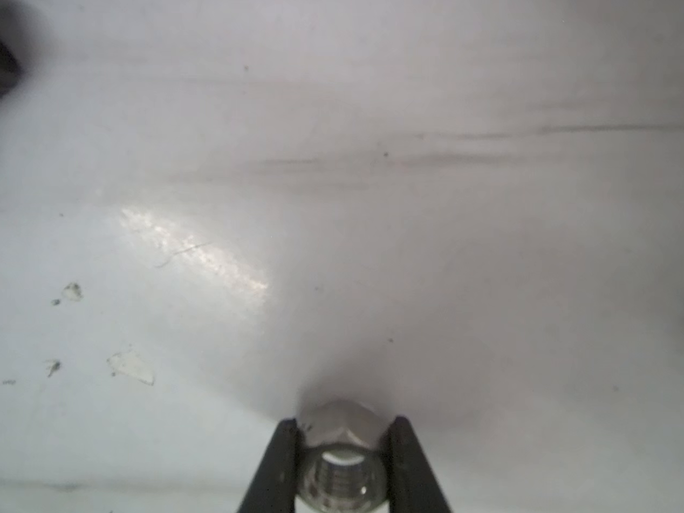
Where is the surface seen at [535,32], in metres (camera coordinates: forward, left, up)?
(0.069, -0.038, 0.041)

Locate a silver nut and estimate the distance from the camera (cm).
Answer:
[339,478], 9.3 cm

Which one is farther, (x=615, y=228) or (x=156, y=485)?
(x=156, y=485)

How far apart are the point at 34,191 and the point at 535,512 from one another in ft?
0.501

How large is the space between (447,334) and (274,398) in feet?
0.159

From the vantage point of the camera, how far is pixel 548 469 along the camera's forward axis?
101mm

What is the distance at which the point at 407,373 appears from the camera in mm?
95

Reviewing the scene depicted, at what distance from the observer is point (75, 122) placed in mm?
78

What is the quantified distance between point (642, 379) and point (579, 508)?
4.1cm

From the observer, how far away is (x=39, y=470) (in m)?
0.112

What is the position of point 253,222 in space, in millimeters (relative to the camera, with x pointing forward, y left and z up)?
(84, 21, 8)

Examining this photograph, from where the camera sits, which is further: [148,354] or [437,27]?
[148,354]

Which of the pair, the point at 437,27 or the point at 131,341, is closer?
the point at 437,27

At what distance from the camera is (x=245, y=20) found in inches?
2.78

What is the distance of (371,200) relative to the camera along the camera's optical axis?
81 millimetres

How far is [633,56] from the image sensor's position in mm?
70

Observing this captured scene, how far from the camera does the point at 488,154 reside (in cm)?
7.7

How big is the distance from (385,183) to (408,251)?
0.016m
